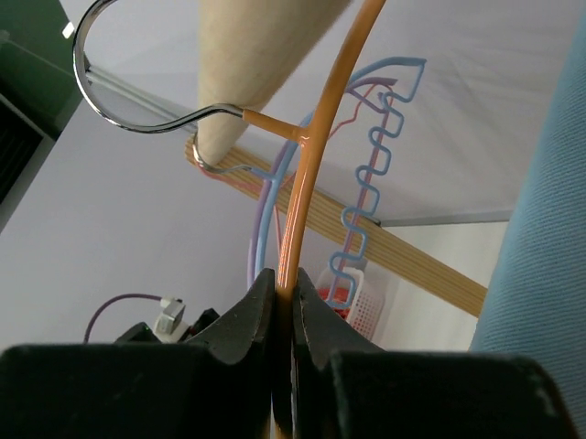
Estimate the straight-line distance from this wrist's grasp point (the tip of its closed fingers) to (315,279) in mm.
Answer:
1002

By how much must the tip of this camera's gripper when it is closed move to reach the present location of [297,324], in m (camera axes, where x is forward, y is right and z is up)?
(-0.058, 0.005, -0.006)

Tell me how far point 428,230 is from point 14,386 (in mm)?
956

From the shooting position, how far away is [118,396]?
1.22 inches

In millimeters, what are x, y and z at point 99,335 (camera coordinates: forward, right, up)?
(940, -512, -298)

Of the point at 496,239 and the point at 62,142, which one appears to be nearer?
the point at 496,239

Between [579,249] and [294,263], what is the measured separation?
86 millimetres

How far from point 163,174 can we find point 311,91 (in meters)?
0.550

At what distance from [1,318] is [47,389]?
1.108 m

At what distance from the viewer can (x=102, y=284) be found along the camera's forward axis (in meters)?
0.940

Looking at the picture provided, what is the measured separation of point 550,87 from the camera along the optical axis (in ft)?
1.313

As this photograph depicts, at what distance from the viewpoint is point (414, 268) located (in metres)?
0.509

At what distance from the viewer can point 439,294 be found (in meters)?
0.525

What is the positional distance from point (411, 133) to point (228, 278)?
0.665m

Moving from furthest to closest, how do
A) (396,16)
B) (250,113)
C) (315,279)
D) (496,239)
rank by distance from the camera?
(315,279) → (496,239) → (396,16) → (250,113)

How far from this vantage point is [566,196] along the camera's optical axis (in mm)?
109

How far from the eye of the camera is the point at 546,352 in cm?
10.8

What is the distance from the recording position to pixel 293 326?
0.089 metres

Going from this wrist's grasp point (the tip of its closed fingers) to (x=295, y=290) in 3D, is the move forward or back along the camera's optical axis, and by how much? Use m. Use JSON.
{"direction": "back", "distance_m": 0.033}

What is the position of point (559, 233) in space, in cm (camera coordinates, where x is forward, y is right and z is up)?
(10.9, 8.2, -0.3)

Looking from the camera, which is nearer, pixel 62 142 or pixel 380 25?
pixel 380 25

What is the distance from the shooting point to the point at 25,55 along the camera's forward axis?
5.961ft

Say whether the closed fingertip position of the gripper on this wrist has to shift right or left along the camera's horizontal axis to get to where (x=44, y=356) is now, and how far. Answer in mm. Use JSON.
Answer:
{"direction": "left", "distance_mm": 20}

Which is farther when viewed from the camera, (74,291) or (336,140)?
(74,291)

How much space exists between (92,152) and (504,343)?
104.2cm

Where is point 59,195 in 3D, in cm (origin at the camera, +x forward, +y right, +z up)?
(91.4, -59.9, 7.0)

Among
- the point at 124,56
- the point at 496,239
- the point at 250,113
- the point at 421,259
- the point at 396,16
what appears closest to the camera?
the point at 250,113
